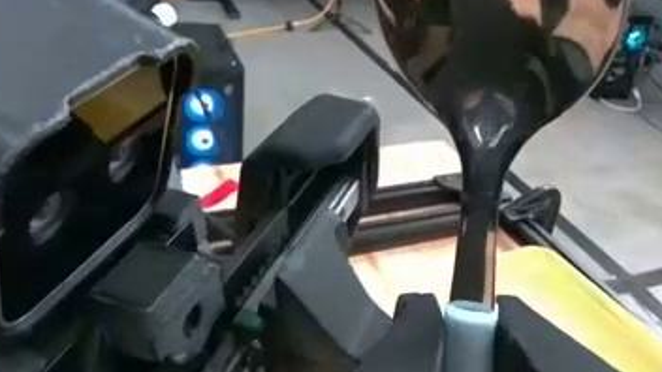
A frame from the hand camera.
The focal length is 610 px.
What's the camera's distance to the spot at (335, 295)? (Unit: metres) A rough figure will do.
Roughly 0.13 m
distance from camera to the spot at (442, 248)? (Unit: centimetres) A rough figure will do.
Roughly 56 cm
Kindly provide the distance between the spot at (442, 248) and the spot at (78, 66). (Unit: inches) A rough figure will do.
Roughly 19 in
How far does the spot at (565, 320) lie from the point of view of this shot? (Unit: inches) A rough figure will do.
Roughly 17 in
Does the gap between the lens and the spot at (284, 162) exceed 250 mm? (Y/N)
N
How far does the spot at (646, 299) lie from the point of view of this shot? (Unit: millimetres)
Roughly 1797 mm
